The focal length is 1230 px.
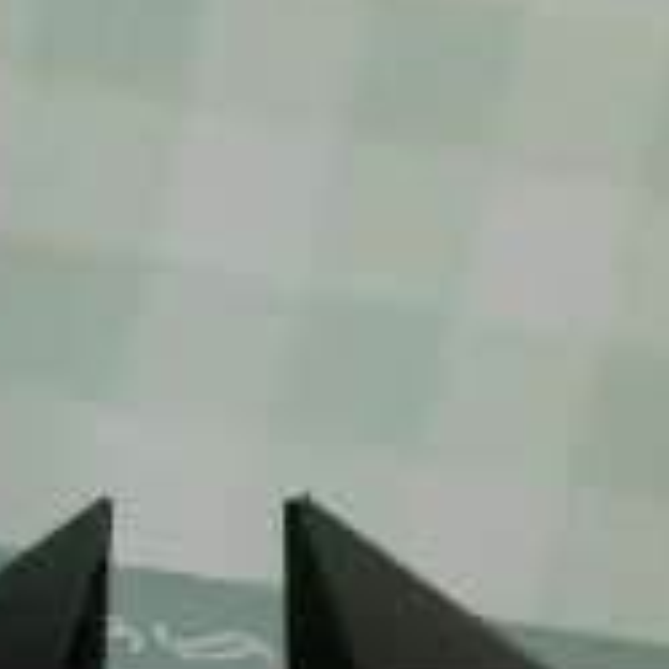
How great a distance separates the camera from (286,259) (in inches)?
12.13

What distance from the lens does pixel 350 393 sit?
0.316 metres

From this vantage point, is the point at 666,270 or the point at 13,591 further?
the point at 666,270

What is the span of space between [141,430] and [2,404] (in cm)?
3.5

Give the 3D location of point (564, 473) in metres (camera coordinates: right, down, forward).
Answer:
(0.059, 0.036, 0.328)

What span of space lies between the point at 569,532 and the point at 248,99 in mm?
140

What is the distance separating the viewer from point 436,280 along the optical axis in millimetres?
316

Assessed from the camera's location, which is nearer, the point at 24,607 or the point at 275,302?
the point at 24,607

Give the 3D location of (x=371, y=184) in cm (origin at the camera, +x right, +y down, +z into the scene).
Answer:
(0.9, -3.8, 31.0)

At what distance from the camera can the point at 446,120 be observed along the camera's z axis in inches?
12.25

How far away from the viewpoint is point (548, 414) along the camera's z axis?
326 mm

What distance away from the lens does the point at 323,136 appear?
0.306 m

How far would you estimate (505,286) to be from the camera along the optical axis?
12.60 inches

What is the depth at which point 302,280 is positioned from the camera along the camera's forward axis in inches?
12.19

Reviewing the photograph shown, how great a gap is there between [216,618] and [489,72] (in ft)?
0.509

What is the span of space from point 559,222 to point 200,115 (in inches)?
3.75

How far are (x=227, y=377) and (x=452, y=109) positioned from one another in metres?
0.088

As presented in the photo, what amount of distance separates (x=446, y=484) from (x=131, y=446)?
8.2 centimetres

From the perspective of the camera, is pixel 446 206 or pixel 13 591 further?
pixel 446 206

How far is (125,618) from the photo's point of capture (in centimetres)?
31.3

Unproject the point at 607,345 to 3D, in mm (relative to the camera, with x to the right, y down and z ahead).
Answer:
(70, 3, 327)
